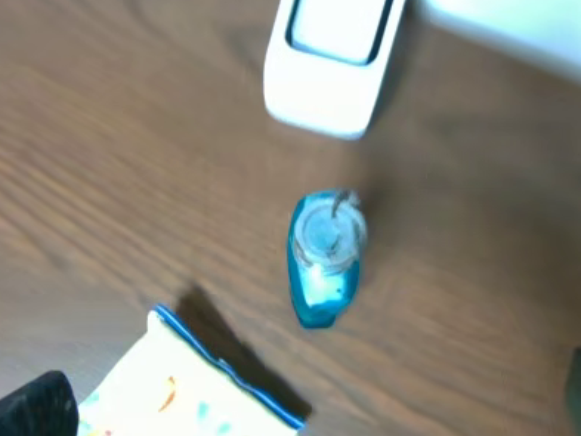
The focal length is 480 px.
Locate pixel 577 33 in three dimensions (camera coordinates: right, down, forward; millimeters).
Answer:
(238, -153, 389)

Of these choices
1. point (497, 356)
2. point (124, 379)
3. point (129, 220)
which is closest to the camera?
point (124, 379)

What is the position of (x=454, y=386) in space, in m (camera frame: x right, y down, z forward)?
(0.126, 0.129, 0.358)

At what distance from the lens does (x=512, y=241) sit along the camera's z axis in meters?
0.386

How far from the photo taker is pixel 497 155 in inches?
15.94

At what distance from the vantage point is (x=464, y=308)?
1.224ft

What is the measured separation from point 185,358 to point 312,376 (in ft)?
0.319

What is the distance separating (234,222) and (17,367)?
7.77 inches

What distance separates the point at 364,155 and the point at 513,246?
0.143m

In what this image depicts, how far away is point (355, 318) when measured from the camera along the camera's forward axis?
372mm

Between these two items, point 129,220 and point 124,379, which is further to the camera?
point 129,220

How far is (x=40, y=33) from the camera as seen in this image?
43.8 centimetres

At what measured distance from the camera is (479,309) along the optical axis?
373mm

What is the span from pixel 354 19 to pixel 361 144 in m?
0.101

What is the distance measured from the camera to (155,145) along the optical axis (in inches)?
16.15

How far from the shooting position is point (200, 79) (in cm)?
42.6

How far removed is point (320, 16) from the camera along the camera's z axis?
356 millimetres

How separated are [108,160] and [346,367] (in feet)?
0.845

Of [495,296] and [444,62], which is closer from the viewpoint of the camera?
[495,296]

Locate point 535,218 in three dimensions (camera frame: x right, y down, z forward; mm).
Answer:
(205, 0, 391)

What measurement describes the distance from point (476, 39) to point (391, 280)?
0.778 ft

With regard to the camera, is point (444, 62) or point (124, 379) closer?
point (124, 379)

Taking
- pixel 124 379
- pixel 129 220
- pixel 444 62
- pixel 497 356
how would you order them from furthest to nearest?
pixel 444 62 > pixel 129 220 > pixel 497 356 > pixel 124 379
